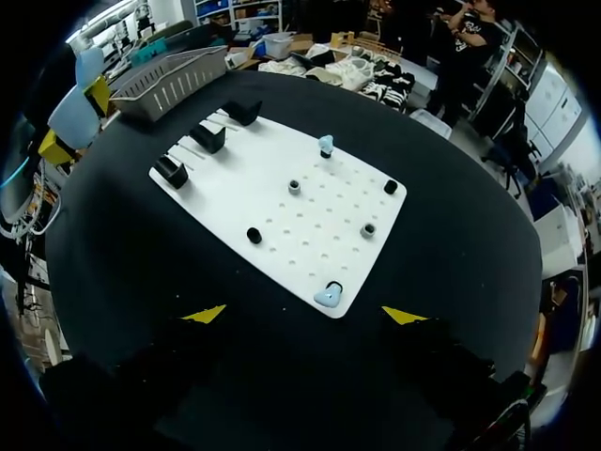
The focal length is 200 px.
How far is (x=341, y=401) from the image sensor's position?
0.13 m

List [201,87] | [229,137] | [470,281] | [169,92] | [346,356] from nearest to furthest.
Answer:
1. [346,356]
2. [470,281]
3. [229,137]
4. [169,92]
5. [201,87]

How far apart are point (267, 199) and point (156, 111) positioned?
341mm

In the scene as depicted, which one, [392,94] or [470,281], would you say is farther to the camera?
[392,94]

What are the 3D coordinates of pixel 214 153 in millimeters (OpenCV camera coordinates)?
(-111, -102, 212)

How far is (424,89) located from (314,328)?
112.75 inches

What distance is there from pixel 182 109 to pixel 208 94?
6.1cm

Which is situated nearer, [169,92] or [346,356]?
[346,356]

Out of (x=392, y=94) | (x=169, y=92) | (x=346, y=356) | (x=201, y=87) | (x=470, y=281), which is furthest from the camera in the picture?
(x=392, y=94)

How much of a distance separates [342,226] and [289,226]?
0.05 meters

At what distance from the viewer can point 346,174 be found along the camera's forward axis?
0.663ft

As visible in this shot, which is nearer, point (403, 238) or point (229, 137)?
point (403, 238)

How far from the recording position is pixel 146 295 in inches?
6.12

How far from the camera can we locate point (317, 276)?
16.3 cm

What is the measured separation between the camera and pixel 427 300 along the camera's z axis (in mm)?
162

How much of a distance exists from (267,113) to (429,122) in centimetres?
140.2

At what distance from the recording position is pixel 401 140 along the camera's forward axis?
0.794ft

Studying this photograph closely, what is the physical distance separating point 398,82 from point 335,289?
40.08 inches

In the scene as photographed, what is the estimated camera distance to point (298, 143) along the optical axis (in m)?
0.22

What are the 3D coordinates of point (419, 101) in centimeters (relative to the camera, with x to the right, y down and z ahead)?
(130.4, -152.6, 159.1)

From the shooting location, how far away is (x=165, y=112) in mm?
274

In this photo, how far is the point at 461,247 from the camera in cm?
18.3

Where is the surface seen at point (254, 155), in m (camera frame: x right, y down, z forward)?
(-0.057, -0.093, 0.210)
